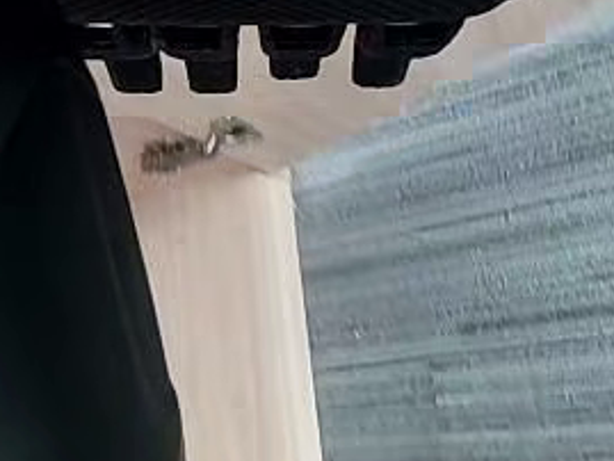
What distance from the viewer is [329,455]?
65.3cm

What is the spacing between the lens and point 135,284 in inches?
2.64

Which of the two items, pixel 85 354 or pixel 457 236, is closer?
pixel 85 354

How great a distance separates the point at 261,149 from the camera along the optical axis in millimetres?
610

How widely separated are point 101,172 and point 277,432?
22.68 inches

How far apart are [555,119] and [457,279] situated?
0.533 feet

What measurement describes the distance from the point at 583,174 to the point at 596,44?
114mm

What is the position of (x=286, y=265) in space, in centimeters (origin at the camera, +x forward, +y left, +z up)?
(65.3, 2.1, -3.3)

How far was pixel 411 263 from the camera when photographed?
64.3 cm

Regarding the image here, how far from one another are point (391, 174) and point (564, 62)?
0.178 m

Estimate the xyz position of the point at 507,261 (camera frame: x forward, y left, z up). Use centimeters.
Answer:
(61.0, -17.4, -2.7)

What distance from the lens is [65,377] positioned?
56 millimetres

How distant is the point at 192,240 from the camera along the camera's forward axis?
25.66 inches

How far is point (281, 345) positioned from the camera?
626 millimetres

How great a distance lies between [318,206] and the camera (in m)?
0.689

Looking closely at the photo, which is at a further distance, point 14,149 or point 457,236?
point 457,236

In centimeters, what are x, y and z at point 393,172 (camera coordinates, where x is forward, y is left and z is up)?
(66.2, -8.2, 5.6)

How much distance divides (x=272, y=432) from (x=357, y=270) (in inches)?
6.75

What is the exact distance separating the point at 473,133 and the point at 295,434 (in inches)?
12.54

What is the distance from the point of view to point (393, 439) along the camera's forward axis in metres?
0.631
